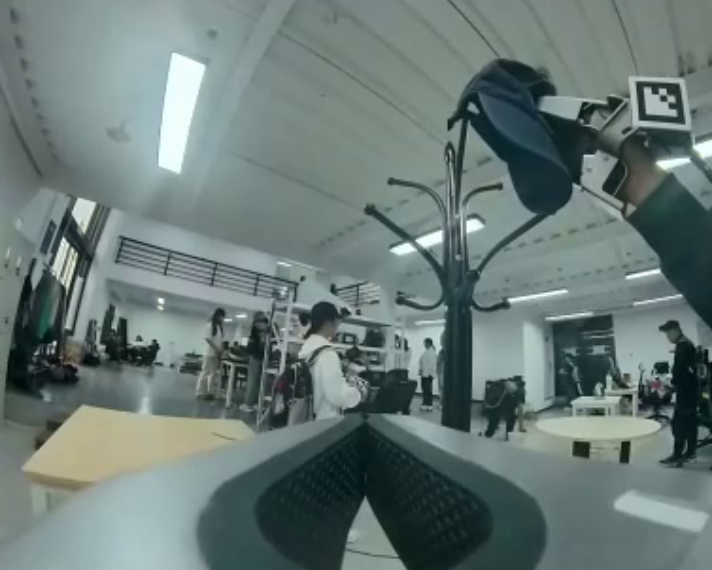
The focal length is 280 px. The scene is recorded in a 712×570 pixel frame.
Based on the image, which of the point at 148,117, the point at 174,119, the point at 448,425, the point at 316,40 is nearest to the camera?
the point at 448,425

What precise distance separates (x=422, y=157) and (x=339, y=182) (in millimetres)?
836

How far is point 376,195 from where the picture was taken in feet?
9.27

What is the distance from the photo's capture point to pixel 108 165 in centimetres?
236.5

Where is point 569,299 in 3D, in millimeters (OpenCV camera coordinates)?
(3904, 269, 4482)

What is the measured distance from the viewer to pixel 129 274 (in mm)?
4077

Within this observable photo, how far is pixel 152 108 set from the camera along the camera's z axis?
1.75 meters

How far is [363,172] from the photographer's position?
2.49 meters

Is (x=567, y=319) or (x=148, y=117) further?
(x=567, y=319)

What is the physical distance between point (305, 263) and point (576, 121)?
13.184 ft

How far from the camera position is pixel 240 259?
498.2cm

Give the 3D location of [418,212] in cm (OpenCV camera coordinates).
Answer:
(62.8, -73.7, 278.6)

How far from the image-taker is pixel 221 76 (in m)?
1.53

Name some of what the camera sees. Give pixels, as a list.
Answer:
- cap [520,146]

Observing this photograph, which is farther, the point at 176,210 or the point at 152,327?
the point at 152,327

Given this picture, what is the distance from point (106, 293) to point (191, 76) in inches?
200.88

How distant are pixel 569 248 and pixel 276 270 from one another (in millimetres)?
4764

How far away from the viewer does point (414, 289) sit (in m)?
4.84
